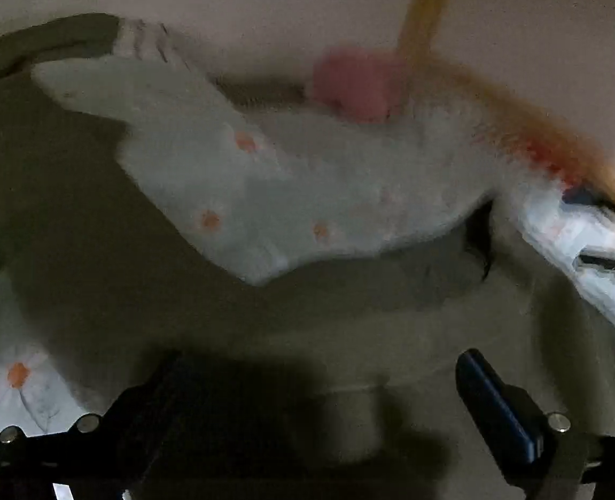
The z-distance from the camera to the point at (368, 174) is 54.8 centimeters.
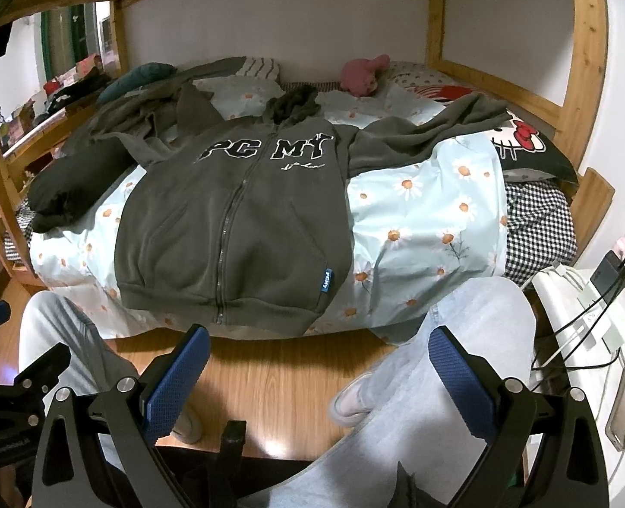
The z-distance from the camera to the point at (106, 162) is 56.0 centimeters.
